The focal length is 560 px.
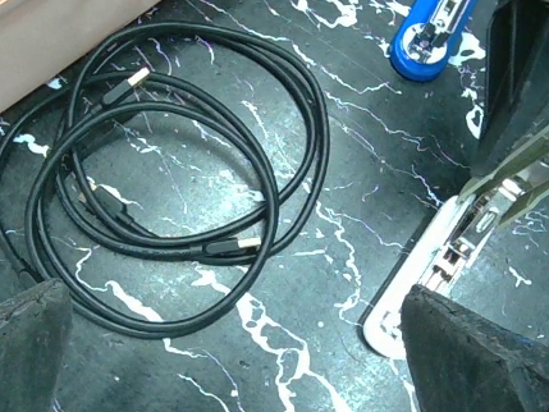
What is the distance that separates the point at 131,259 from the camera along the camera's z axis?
0.307 meters

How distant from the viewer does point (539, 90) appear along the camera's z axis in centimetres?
23.3

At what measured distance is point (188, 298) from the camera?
30.6 cm

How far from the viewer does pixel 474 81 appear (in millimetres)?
365

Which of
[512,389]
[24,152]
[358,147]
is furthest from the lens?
[358,147]

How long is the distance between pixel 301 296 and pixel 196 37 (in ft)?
0.560

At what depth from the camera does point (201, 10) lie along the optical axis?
35.0cm

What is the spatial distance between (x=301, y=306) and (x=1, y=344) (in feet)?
0.735

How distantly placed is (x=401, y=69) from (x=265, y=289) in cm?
16.3

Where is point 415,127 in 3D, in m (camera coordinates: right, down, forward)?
(0.087, -0.049, 0.351)

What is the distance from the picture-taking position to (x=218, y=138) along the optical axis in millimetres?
332

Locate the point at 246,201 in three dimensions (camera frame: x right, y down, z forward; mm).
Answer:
(-17, -2, 324)

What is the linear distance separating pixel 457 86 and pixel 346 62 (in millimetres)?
73

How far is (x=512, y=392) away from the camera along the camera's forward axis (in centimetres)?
9.0

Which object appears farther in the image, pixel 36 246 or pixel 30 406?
pixel 36 246

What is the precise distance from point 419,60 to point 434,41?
1.6 centimetres

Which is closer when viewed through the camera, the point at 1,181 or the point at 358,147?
the point at 1,181

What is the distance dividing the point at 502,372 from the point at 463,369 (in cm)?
1.7

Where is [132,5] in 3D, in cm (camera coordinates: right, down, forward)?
(-8.1, -11.4, 31.3)

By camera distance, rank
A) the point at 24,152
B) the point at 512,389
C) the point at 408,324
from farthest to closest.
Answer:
the point at 24,152, the point at 408,324, the point at 512,389

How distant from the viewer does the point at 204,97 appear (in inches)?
12.62

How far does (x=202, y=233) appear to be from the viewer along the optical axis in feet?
1.035

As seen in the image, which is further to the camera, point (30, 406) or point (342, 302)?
point (342, 302)
